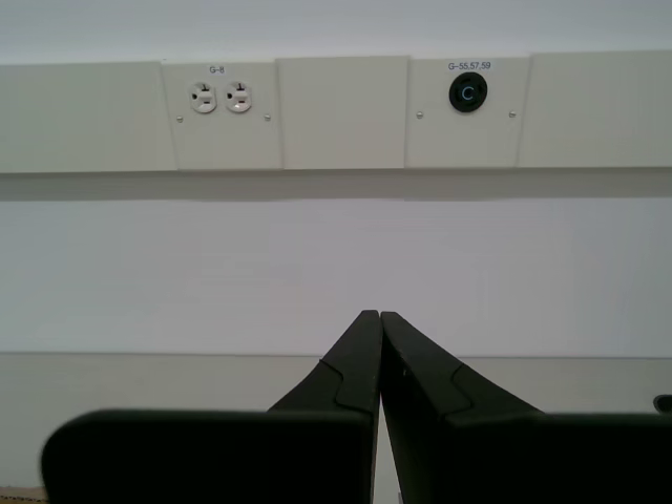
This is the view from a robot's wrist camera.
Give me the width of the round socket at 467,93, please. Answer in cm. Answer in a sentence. The width of the round socket at 467,93 is 4 centimeters.
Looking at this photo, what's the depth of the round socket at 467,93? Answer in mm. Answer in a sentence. The round socket at 467,93 is at a depth of 455 millimeters.
